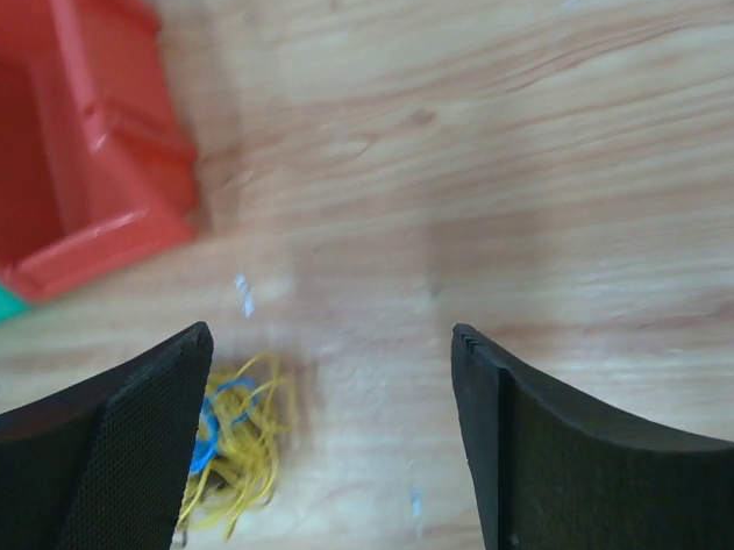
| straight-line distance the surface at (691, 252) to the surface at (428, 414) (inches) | 5.4 |
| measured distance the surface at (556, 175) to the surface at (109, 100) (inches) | 8.2 |
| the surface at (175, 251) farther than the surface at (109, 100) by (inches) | 2.8 |
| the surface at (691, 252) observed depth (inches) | 8.4 |
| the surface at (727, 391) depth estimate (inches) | 8.3 |
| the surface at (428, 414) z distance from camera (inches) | 9.7 |
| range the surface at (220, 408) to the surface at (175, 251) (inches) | 4.0 |
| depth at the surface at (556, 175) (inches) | 9.1 |
